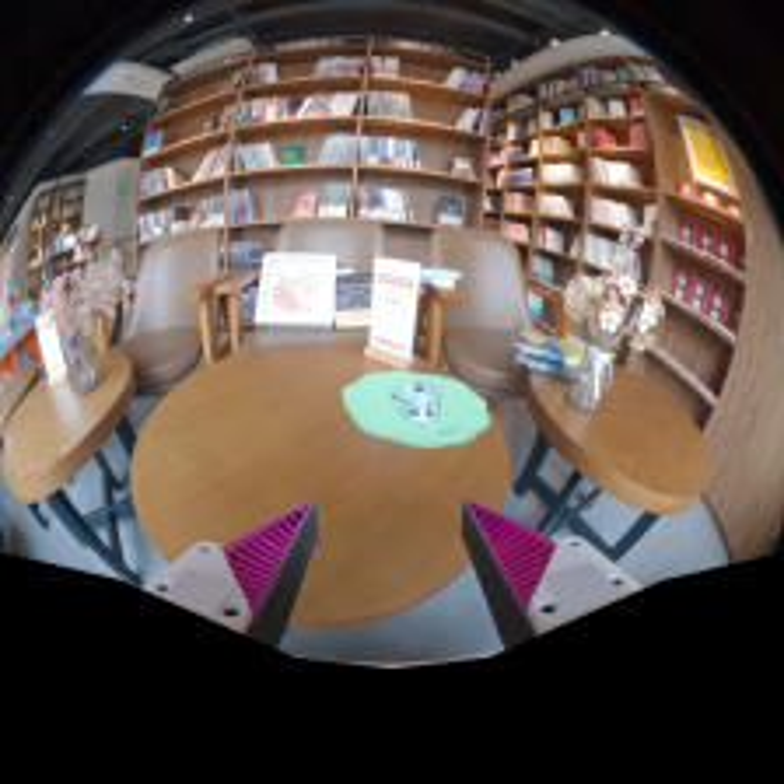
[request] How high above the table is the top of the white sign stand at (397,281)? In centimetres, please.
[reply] around 20.3cm
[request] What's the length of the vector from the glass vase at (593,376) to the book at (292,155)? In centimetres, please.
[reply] around 222.6cm
